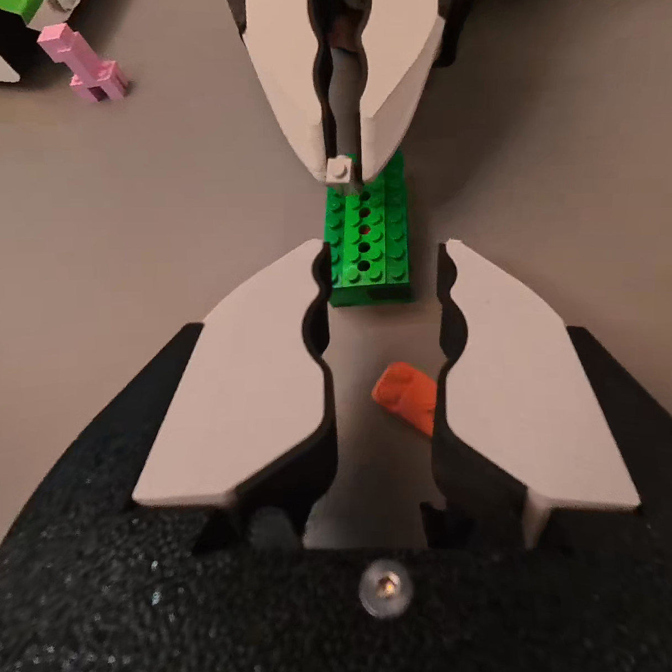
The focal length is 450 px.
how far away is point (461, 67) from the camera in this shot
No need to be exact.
Point (461, 67) sits about 21 centimeters away.
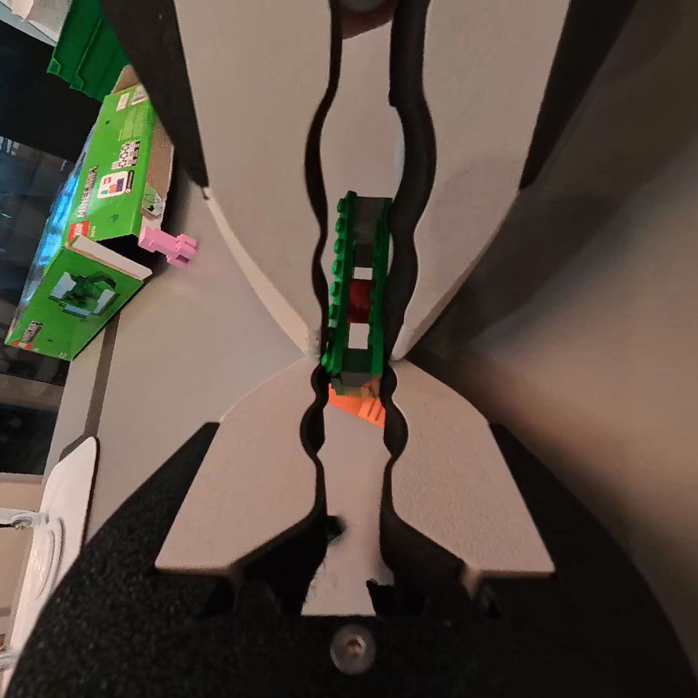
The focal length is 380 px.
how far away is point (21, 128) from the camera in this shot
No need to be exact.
Point (21, 128) sits about 111 centimeters away.
